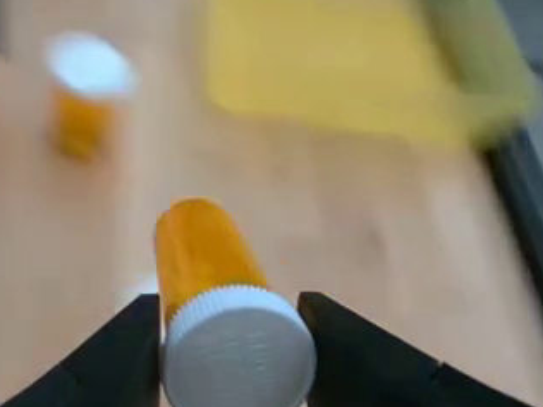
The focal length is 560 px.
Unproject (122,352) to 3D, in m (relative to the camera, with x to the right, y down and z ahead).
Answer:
(-0.021, 0.021, 0.075)

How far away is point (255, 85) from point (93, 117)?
131 millimetres

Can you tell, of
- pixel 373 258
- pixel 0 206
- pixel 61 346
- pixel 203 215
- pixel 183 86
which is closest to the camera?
pixel 203 215

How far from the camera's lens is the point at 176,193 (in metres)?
0.369

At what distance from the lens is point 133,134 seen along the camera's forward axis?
38.3cm

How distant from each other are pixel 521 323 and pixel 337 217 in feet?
0.473

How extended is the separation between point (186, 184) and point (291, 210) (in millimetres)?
76

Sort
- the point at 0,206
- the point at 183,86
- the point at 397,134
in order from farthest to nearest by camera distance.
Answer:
the point at 397,134 > the point at 183,86 > the point at 0,206

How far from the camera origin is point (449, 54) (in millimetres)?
557

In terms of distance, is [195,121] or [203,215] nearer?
[203,215]

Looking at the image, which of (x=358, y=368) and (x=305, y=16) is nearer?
(x=358, y=368)

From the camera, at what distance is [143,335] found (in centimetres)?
8.2

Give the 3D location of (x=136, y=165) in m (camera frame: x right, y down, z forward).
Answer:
(-0.092, -0.026, 0.370)

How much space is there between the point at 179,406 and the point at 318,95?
0.354 meters

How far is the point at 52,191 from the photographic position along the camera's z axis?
33.4cm

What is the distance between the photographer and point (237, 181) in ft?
1.295

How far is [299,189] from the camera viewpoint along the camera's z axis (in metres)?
0.411

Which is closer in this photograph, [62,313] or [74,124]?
[62,313]

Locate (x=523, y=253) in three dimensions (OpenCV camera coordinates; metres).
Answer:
(0.184, 0.038, 0.452)

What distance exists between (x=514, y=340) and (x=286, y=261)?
0.541 ft

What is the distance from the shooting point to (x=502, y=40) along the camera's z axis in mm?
491

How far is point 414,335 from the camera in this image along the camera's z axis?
37.7 cm

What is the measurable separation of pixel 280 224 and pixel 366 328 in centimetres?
29.6
